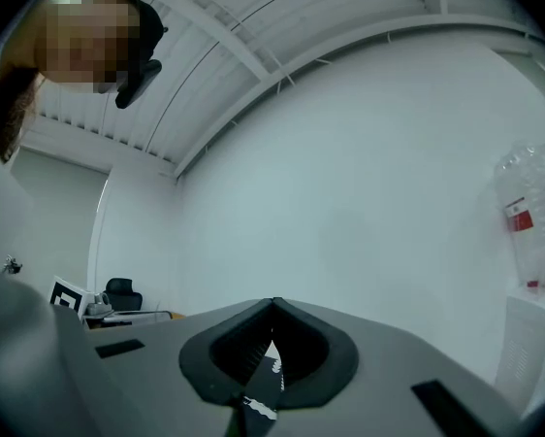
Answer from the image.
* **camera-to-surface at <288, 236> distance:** 76 centimetres
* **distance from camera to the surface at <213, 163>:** 150 centimetres
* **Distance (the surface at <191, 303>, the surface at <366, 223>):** 159 centimetres
